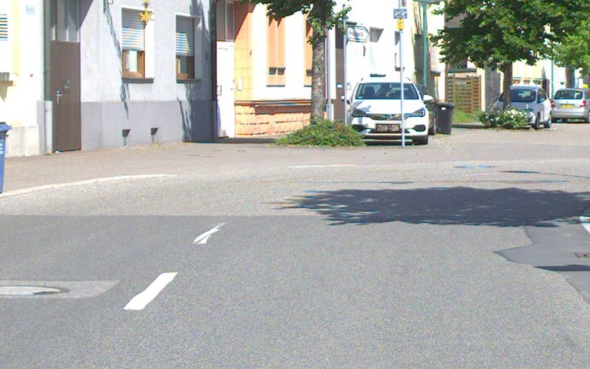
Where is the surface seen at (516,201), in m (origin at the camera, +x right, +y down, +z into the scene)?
(2.71, 0.20, 26.28)

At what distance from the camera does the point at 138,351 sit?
12228 mm

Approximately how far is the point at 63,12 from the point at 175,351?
26940 mm

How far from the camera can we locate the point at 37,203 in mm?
25866

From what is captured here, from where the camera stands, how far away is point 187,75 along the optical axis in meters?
46.5

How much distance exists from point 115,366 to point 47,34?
2704 centimetres

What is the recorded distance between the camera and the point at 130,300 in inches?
587

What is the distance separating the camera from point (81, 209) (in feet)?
81.7

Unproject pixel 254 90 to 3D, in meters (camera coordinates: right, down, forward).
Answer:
(-1.03, -2.34, 54.00)

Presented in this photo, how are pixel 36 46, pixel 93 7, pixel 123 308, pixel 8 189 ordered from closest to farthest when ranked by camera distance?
pixel 123 308 < pixel 8 189 < pixel 36 46 < pixel 93 7

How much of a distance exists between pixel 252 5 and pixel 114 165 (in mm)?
19657

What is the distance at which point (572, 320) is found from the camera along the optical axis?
13.7 metres

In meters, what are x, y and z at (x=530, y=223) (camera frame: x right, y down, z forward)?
(2.48, 0.41, 22.65)

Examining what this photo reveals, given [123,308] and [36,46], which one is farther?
[36,46]

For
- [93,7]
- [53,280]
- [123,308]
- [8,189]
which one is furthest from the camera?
[93,7]

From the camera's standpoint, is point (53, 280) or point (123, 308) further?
point (53, 280)

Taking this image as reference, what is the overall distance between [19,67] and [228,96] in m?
13.7

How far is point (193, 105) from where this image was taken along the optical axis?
4700 cm

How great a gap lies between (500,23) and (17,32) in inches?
1635

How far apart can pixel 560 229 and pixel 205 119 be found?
27.0 meters

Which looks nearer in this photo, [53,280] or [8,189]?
[53,280]

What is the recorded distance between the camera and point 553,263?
17714 mm

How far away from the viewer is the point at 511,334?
1299 centimetres
